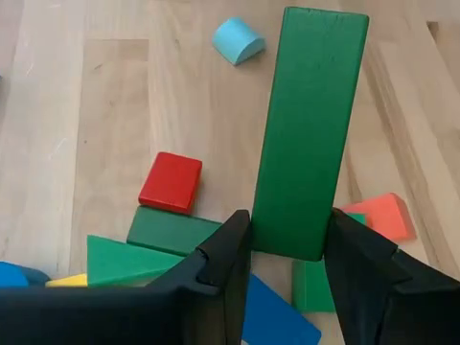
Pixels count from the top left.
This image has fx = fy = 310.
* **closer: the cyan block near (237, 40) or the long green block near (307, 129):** the long green block
